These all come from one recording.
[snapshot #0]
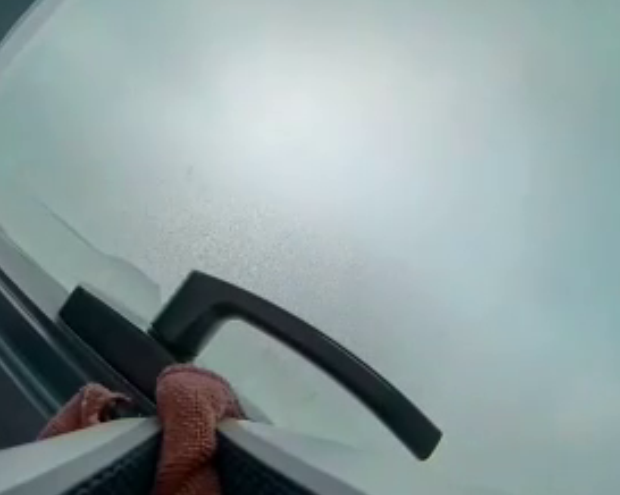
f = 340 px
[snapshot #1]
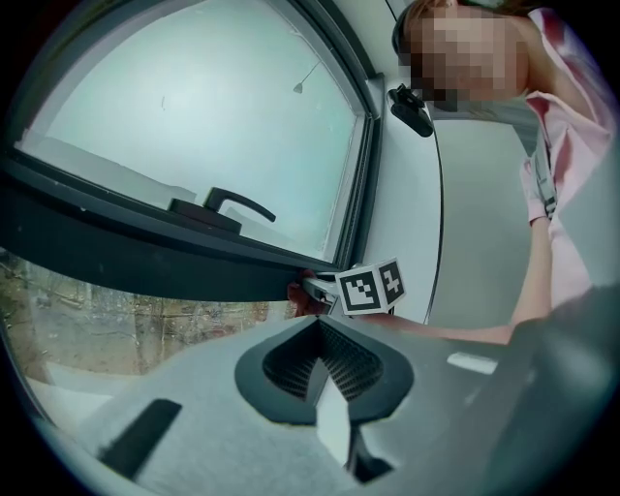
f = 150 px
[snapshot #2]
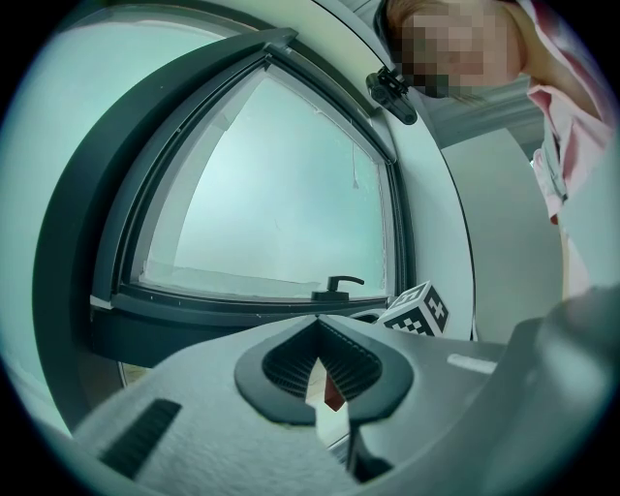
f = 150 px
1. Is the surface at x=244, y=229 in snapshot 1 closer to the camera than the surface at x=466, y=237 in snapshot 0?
no
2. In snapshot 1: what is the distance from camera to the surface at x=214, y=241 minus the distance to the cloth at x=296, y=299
-5.3 inches
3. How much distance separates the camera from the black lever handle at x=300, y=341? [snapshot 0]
5.4 inches
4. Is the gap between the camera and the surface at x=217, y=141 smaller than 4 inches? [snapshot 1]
no
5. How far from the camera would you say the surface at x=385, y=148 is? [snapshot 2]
26.0 inches
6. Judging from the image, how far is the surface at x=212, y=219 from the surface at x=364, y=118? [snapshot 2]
29.5 inches
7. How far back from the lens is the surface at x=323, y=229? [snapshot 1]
19.6 inches
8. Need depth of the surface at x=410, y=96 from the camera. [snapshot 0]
8.7 inches
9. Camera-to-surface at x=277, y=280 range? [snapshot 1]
11.0 inches
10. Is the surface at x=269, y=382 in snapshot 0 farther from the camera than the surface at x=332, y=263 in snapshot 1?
no
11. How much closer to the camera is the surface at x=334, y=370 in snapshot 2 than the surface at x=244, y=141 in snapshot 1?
6.1 inches
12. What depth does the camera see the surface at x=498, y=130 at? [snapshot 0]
8.5 inches
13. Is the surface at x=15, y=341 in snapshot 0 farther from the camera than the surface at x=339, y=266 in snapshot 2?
no
